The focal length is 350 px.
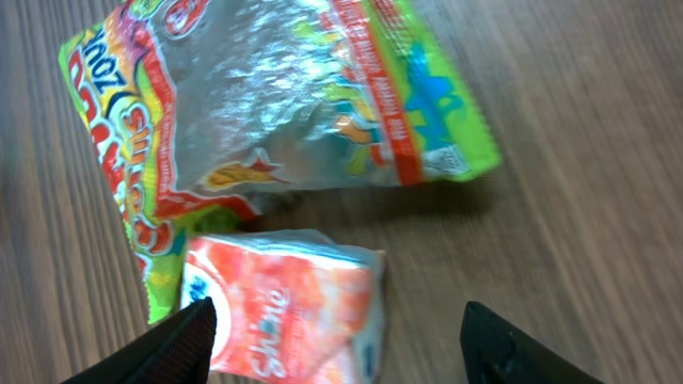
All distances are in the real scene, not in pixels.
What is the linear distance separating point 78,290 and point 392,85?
197 mm

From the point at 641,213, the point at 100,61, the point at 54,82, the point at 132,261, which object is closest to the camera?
the point at 641,213

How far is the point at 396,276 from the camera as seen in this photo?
0.14 m

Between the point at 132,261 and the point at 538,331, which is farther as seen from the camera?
the point at 132,261

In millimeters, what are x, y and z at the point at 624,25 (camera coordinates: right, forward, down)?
(99, 119, -57)

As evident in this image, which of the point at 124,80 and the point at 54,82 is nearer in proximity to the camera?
the point at 124,80

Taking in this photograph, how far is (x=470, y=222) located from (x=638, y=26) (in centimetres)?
8.7

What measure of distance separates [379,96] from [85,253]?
181mm

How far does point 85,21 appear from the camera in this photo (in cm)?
19.2

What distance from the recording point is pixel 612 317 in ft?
0.38

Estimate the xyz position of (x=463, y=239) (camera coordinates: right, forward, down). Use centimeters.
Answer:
(4.7, 13.0, 1.8)

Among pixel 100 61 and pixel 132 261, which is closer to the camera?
pixel 100 61

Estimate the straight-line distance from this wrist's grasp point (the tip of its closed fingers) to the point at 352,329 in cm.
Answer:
1.9

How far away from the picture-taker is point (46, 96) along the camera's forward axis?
0.20 meters

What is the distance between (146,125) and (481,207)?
0.13 meters

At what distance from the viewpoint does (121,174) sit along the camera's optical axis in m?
0.14

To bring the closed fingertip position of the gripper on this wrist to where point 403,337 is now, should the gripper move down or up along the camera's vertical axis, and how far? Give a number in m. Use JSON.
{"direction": "down", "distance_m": 0.023}

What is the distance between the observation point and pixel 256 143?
0.10 metres

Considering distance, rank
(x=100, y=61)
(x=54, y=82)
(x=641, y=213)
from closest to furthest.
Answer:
1. (x=641, y=213)
2. (x=100, y=61)
3. (x=54, y=82)

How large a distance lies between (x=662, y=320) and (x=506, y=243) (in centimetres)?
5.2

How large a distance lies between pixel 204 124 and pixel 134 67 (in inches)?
1.87

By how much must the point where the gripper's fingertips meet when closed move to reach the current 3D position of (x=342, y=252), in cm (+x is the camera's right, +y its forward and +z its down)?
(0.1, 2.3, -1.4)

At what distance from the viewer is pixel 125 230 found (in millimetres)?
178

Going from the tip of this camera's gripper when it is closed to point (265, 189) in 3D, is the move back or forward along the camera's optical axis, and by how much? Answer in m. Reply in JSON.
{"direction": "forward", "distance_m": 0.022}

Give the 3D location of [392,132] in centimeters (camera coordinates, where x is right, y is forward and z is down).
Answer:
(1.6, 10.1, -1.7)

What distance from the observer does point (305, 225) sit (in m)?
0.15

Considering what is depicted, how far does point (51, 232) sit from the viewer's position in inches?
7.59
